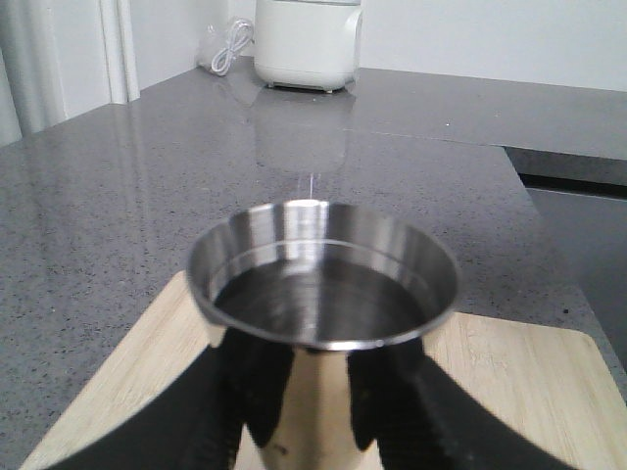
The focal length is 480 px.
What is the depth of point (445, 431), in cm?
7.5
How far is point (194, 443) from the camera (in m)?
0.08
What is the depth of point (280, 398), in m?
0.08
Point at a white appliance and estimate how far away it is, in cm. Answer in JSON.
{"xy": [306, 38], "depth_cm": 91.2}
